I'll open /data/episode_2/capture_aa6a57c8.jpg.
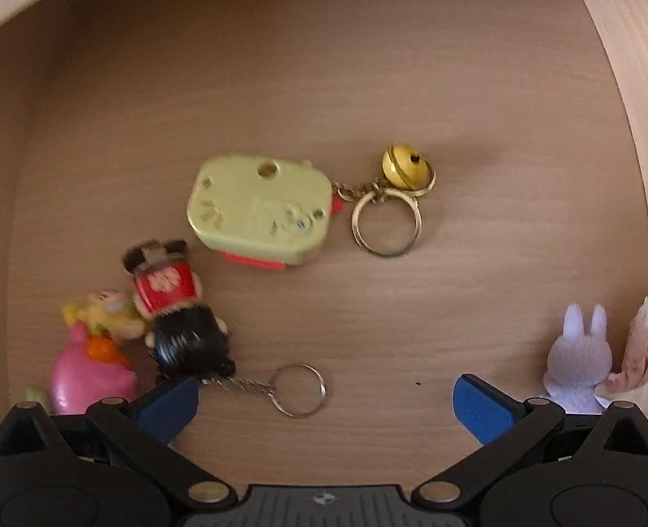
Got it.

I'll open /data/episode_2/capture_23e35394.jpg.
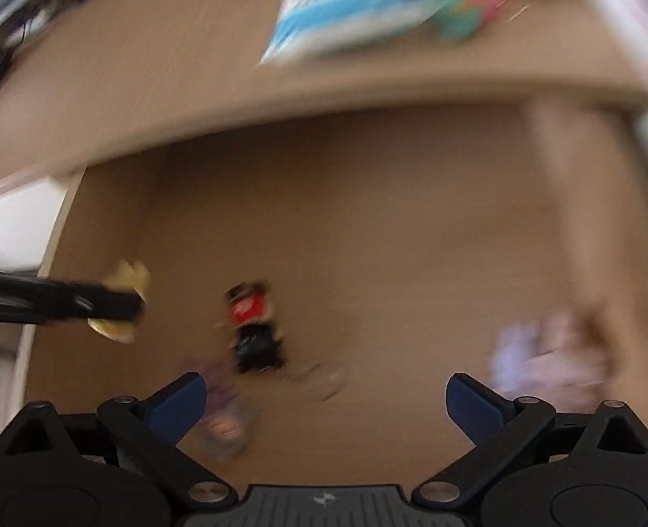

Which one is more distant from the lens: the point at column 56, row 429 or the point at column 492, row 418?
My answer is the point at column 492, row 418.
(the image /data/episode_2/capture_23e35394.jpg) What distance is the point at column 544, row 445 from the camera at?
It's 7.2 centimetres away.
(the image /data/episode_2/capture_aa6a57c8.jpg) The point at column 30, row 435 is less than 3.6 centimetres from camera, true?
no
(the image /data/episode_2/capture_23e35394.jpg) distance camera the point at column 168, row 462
Roughly 6.1 centimetres.
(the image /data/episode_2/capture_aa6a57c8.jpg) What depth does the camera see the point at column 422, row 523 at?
About 4.8 centimetres.
